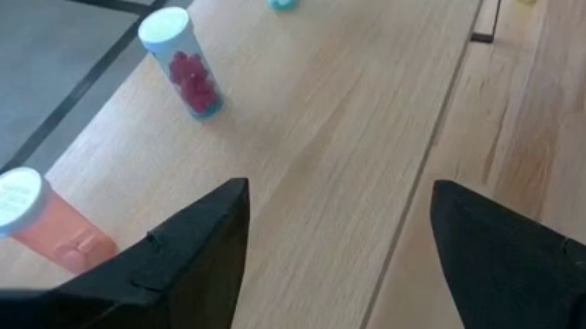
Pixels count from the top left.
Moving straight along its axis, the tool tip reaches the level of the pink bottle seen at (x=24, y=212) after 2.1in.
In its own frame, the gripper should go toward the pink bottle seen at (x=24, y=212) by 4.6in left and 1.4in down.
